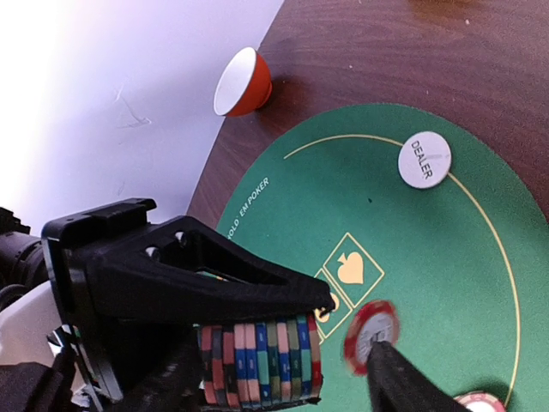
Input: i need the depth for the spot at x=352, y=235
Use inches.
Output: 10.2 in.
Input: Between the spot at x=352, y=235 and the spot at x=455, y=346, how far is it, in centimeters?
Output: 13.3 cm.
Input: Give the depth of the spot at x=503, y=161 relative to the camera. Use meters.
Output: 0.162 m.
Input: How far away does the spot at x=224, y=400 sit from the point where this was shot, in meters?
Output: 0.077 m.
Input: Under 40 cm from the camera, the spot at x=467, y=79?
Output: Yes.
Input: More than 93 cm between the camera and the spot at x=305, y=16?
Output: No.
